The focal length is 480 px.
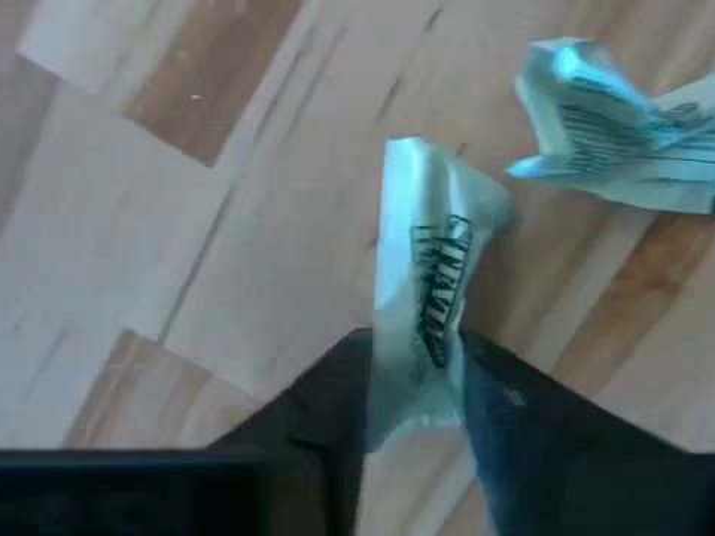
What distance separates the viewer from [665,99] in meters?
0.096

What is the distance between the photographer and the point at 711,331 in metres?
0.106

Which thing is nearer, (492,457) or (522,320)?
(492,457)

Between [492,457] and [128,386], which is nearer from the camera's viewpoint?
[492,457]

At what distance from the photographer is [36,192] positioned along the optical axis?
0.336 feet

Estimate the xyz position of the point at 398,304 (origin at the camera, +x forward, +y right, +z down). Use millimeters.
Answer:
(95, 8, 7)

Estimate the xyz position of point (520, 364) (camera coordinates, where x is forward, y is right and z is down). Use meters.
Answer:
(0.087, 0.030, 0.018)

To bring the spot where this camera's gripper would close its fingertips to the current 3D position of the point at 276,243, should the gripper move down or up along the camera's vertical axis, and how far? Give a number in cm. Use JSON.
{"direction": "up", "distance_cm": 2.5}

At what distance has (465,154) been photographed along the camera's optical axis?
0.100m

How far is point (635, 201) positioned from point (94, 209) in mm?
113

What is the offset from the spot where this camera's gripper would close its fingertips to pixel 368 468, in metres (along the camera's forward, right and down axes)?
(0.003, -0.012, 0.027)

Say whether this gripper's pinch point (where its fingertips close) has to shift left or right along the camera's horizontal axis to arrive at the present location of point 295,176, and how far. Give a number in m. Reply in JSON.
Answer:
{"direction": "left", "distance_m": 0.027}

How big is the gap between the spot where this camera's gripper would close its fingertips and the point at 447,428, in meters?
0.018

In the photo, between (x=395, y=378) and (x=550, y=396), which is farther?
(x=395, y=378)

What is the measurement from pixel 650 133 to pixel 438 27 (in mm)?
46

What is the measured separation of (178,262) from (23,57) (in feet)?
0.164

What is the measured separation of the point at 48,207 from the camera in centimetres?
10.3

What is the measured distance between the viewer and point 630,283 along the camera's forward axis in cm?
10.4

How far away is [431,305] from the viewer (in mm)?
97

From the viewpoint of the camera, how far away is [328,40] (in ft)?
0.317

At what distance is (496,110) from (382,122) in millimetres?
24

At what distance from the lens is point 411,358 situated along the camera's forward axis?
0.098 meters

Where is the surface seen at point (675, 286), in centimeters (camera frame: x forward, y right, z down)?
(10.4, 7.1, 0.4)

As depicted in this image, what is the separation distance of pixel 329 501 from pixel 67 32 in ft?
0.328

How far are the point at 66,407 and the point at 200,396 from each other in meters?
0.031
